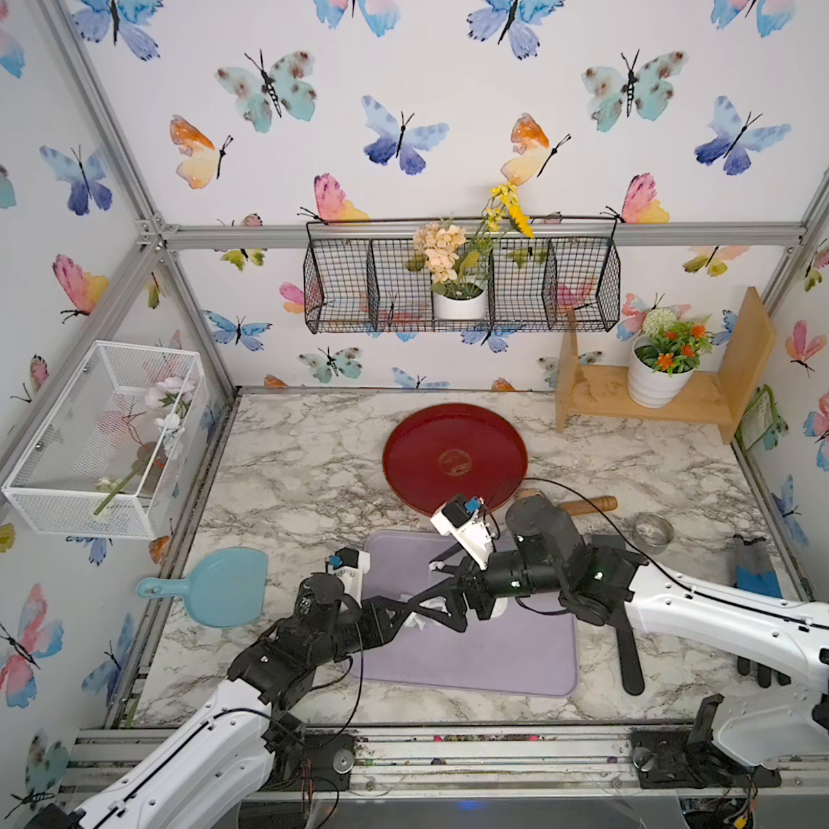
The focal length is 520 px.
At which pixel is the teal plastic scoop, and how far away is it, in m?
(224, 586), 0.926 m
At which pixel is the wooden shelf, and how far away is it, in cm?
(602, 393), 113.0 cm
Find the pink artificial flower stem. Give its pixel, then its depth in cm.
(170, 429), 72.0 cm
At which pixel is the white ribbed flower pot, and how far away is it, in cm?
(649, 388), 105.9 cm
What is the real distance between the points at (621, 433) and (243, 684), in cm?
88.6
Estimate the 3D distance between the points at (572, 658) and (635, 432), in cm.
53.1
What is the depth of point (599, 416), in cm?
117.8
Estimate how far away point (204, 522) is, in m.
1.01
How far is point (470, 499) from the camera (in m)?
0.64
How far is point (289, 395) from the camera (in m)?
1.24
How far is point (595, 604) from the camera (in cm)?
56.6
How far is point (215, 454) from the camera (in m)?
1.18
